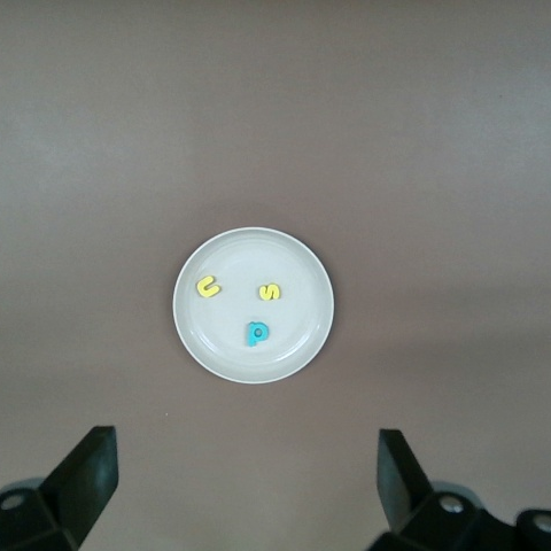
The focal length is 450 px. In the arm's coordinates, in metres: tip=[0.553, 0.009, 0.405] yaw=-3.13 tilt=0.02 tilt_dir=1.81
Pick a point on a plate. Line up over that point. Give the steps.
Plate: pixel (253, 295)
Spot straight below the gripper: (267, 280)
Offset right in the picture ≈ -0.018 m
Offset up in the picture ≈ -0.019 m
Picture right, in the arm's axes = (cos(yaw), sin(yaw)) = (cos(-3.13), sin(-3.13)) = (-1.000, -0.012)
Picture up, in the arm's axes = (-sin(yaw), cos(yaw)) = (0.012, -1.000)
Move = offset right × picture right + offset up × picture up = -0.018 × (-1.000, -0.012) + (-0.019) × (0.012, -1.000) = (0.018, 0.019) m
Goal = tip + move = (0.553, 0.009) + (0.018, 0.019) = (0.571, 0.028) m
Distance to move = √(0.018² + 0.019²) = 0.026 m
Lined up to begin with (within 0.02 m)? 0.026 ≥ 0.02, so no
